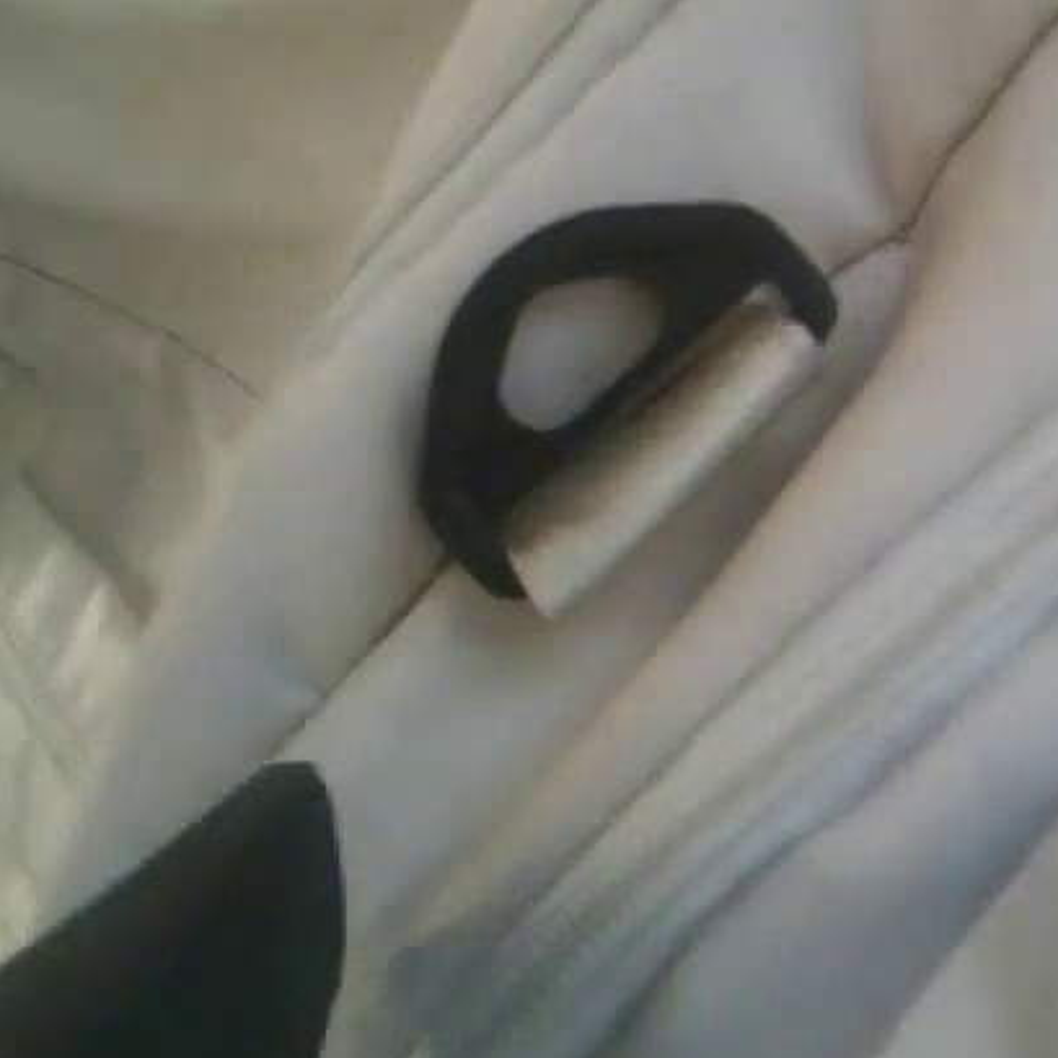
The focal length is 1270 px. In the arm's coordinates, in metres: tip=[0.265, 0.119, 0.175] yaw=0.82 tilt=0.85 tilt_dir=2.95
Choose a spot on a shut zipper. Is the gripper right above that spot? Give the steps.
Shut zipper: at (906, 653)
Going straight down, the gripper lands at: (712, 876)
Offset right in the picture ≈ 0.020 m
Offset up in the picture ≈ 0.020 m
Picture right, in the arm's axes = (cos(yaw), sin(yaw)) = (cos(0.82), sin(0.82)) = (0.682, 0.731)
Picture up, in the arm's axes = (-sin(yaw), cos(yaw)) = (-0.731, 0.682)
Move = offset right × picture right + offset up × picture up = 0.020 × (0.682, 0.731) + 0.020 × (-0.731, 0.682) = (-0.001, 0.028) m
Target = tip + move = (0.265, 0.119) + (-0.001, 0.028) = (0.264, 0.147) m
Length of the move = √((-0.001)² + 0.028²) = 0.028 m
Lined up (within 0.02 m)? 0.028 ≥ 0.02, so no
